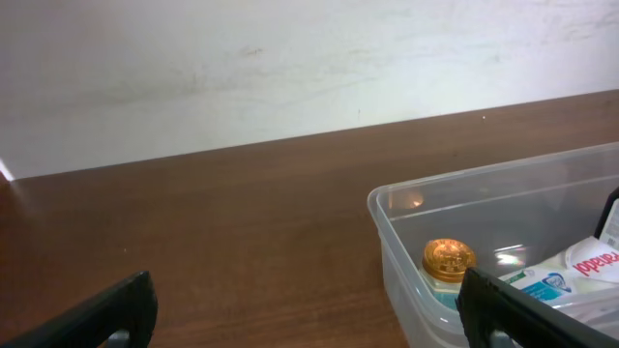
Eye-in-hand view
**How far in front of the end effector tip, along its axis, is the container at [518, 207]? Roughly is fine. Don't use digits.**
one hundred seventy-three millimetres

**Side of the container at [518, 207] with respect to the end effector: left or right?**
right

